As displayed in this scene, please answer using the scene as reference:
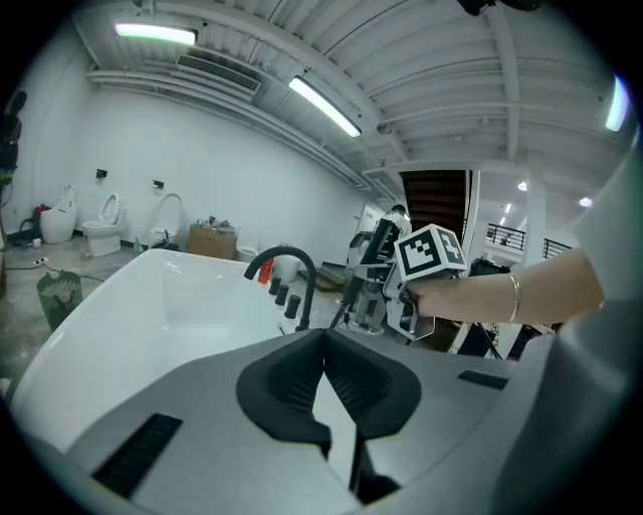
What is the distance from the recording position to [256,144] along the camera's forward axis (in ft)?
9.227

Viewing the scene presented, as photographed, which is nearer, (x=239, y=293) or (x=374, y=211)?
(x=239, y=293)

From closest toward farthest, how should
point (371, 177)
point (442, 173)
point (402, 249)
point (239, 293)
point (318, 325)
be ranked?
point (402, 249) < point (239, 293) < point (318, 325) < point (442, 173) < point (371, 177)

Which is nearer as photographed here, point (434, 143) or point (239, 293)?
point (239, 293)

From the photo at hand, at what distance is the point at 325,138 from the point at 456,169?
3099 millimetres

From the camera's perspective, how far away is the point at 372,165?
3799mm

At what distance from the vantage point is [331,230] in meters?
4.794

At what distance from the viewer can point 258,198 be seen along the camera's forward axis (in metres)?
3.201

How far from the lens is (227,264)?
1.173 meters

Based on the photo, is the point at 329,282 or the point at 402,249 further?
the point at 329,282

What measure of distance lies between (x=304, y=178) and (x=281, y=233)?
1.587 m

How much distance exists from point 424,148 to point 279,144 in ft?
10.755

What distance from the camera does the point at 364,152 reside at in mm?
3447

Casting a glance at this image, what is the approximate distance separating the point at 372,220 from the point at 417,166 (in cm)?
322.6

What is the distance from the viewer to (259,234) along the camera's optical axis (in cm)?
342.2

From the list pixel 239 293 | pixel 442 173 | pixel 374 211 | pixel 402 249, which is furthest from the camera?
pixel 374 211

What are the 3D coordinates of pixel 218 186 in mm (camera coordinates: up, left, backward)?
(1366, 2175, -2613)

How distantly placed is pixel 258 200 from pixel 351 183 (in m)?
2.982

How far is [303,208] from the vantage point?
3980 millimetres

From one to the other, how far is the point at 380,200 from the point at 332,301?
4.536 meters

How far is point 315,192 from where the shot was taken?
4.079m

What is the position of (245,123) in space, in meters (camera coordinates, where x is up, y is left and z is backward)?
(2.764, 1.673, -2.428)

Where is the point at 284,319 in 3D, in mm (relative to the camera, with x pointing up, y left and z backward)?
(-321, 190, -687)
